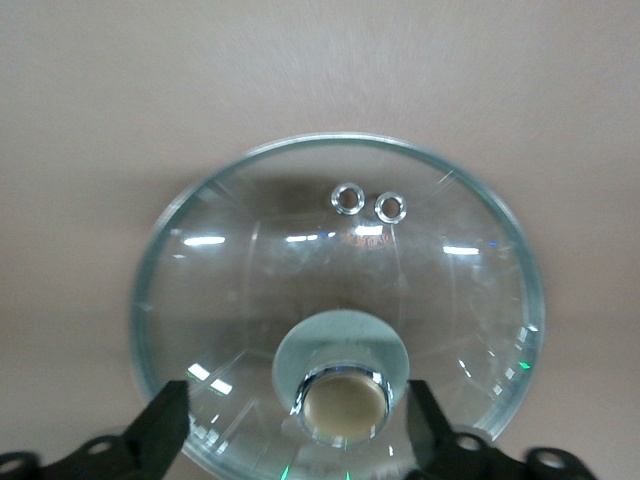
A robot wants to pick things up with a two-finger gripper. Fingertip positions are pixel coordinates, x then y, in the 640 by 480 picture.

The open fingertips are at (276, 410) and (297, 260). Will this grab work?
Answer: No

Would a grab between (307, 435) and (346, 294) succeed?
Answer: Yes

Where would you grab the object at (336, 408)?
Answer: [[268, 329], [410, 403]]

